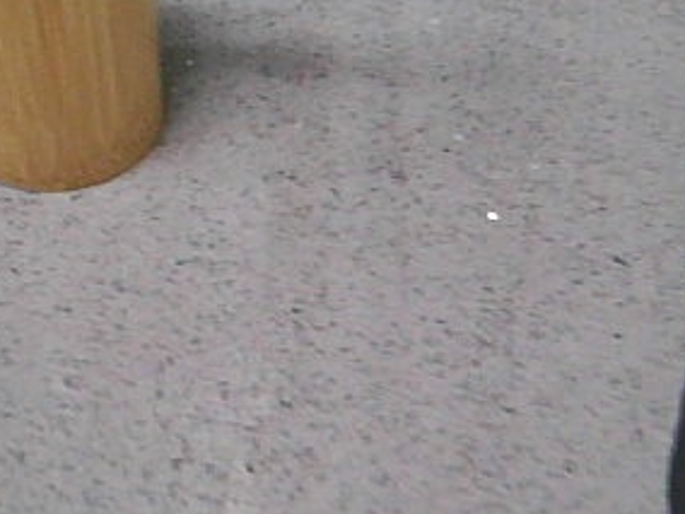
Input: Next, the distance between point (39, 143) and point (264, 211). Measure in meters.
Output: I'd say 0.083 meters.
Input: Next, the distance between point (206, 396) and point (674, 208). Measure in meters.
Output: I'd say 0.188 meters.
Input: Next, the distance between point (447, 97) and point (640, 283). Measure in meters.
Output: I'd say 0.113 meters.
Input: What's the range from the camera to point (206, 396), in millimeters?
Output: Its depth is about 380 millimeters.
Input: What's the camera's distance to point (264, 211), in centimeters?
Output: 43.2 centimeters from the camera.
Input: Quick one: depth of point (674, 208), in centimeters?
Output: 44.3 centimeters, roughly.
